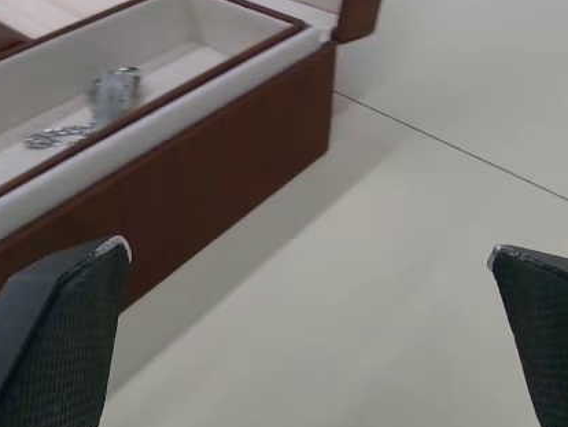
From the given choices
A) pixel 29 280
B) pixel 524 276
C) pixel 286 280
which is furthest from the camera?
pixel 286 280

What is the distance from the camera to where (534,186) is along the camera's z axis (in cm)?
22.6

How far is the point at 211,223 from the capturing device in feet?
0.639

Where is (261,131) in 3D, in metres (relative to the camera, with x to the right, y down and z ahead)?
(-0.008, -0.029, 0.194)

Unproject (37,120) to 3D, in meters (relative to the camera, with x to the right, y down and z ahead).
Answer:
(-0.088, -0.033, 0.190)

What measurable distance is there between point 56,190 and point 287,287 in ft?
0.273

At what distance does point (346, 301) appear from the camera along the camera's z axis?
7.13 inches

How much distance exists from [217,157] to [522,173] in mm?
133

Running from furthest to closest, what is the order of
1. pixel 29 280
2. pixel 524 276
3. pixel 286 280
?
pixel 286 280, pixel 524 276, pixel 29 280

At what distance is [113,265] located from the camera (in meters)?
0.094

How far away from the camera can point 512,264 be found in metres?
0.097

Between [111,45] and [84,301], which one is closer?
[84,301]

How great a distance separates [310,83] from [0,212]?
121mm

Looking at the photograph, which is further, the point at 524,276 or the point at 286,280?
the point at 286,280

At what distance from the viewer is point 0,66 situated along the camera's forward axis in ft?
0.595

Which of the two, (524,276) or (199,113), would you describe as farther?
(199,113)

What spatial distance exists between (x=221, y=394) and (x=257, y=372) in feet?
0.041

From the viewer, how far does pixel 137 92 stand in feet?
0.634

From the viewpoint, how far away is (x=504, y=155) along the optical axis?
0.788 ft

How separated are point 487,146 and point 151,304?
0.164m

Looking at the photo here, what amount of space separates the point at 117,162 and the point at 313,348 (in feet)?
0.267

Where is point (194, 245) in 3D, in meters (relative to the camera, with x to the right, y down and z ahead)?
(-0.032, 0.012, 0.192)

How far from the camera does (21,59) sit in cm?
18.6
